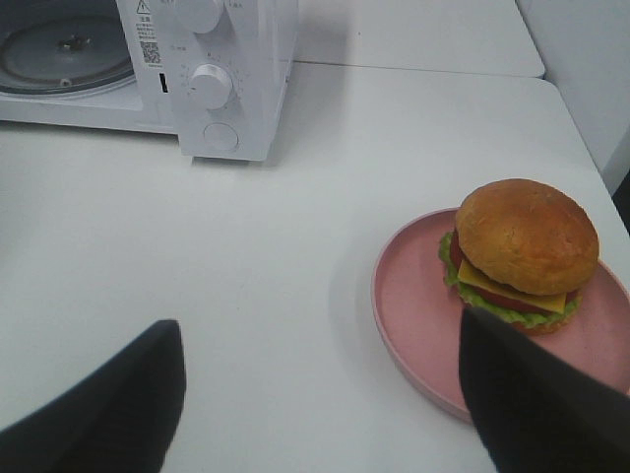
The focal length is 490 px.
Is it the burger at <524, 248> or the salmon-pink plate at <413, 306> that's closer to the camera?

The burger, by the look of it.

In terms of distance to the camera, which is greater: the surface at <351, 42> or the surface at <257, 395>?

My answer is the surface at <351, 42>.

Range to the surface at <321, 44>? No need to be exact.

29 inches, roughly.

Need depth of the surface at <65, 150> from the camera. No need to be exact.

Around 22 inches.

